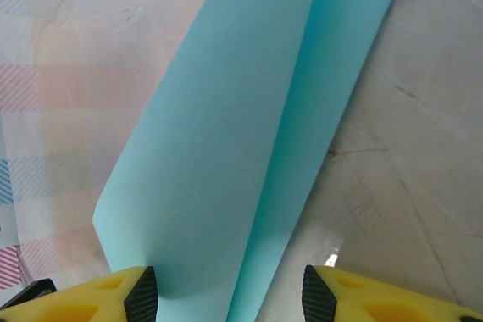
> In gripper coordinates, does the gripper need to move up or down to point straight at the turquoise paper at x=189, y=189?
up
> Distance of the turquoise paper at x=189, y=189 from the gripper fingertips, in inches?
1.1
